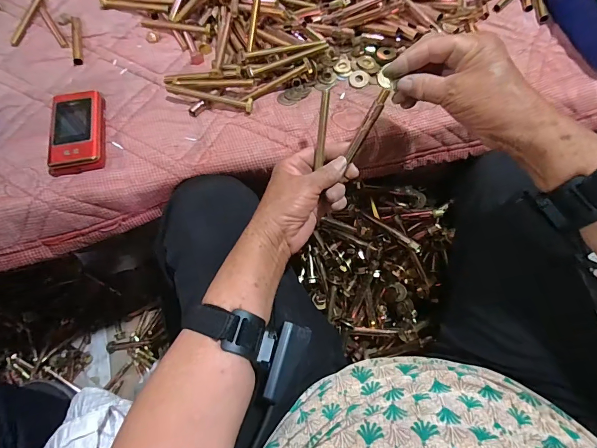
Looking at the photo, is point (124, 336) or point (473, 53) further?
point (124, 336)

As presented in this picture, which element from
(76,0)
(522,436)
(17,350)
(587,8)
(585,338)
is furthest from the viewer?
(17,350)

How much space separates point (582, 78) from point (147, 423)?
2.015 feet

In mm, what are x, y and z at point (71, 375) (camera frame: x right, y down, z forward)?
(-485, 324, 737)

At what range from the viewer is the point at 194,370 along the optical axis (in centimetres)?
26.9

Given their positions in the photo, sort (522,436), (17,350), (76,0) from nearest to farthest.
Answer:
(522,436)
(76,0)
(17,350)

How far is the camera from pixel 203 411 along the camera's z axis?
0.257 meters

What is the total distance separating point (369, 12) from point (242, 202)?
307 millimetres

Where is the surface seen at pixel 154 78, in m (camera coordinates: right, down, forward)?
(-0.190, -0.192, 0.457)

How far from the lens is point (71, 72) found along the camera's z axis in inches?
18.13

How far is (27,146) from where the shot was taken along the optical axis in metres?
0.407

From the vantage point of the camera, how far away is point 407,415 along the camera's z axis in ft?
0.921

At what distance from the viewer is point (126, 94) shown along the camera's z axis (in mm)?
443

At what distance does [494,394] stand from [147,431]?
28.5cm

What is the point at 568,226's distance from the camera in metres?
0.292

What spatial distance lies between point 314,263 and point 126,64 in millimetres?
385

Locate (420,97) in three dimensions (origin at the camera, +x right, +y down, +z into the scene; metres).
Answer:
(0.114, -0.118, 0.320)

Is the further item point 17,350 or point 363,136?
point 17,350

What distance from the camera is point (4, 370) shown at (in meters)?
0.714

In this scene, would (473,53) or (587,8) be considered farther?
(587,8)

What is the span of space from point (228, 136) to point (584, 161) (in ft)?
1.125

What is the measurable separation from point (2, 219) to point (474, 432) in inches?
19.97

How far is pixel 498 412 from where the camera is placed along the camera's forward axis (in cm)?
28.9
